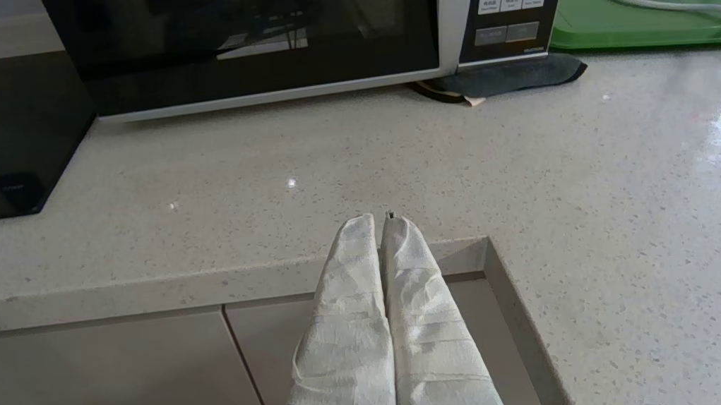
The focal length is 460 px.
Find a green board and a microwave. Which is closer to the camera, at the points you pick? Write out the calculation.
Green board: at (598, 23), depth: about 56.2 cm
Microwave: at (174, 57), depth: about 44.3 cm
Depths: 44.3 < 56.2
Answer: microwave
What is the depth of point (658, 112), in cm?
44.2
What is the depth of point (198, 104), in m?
0.47
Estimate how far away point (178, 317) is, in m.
0.36
